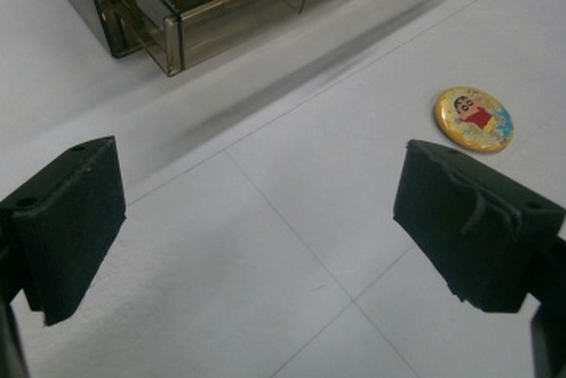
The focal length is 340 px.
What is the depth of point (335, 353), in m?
0.132
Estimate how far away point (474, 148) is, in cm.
18.1
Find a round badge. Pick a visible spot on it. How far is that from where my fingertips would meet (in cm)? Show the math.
Where the fingertips would meet: pixel (252, 174), depth ~ 10.8 cm
Round badge: pixel (472, 115), depth ~ 18.7 cm
Ahead = object depth - fingertip depth = 18.7 - 10.8 = 7.9 cm
Right of the fingertips ~ 12.5 cm
Down from the fingertips ~ -3.6 cm
Total distance = sqrt(ahead**2 + right**2 + down**2) = sqrt(7.9**2 + 12.5**2 + (-3.6)**2) = 15.2 cm
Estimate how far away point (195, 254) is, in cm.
14.6
